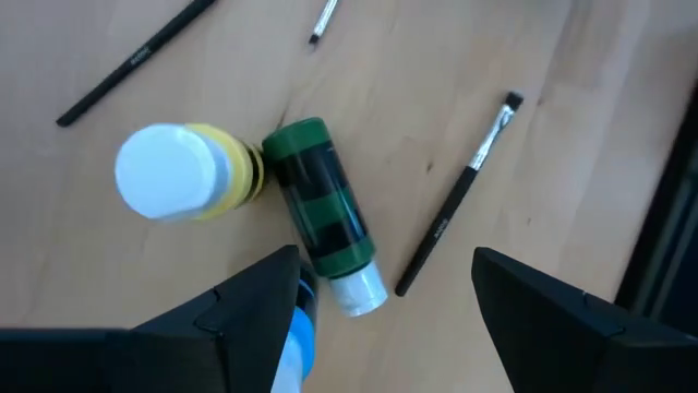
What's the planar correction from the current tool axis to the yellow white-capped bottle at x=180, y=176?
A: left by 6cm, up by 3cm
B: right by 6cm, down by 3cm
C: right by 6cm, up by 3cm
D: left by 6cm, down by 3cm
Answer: A
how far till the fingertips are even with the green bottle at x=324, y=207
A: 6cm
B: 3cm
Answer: A
